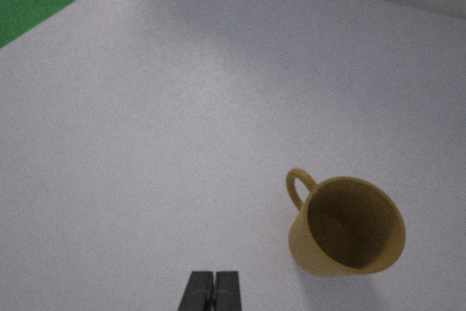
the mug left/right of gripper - Right
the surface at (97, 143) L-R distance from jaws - Left 22.2 cm
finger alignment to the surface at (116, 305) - Left 13.1 cm, down 15.6 cm
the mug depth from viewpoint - 28.1 cm
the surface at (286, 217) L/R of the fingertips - Right
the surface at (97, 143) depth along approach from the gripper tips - 29.2 cm
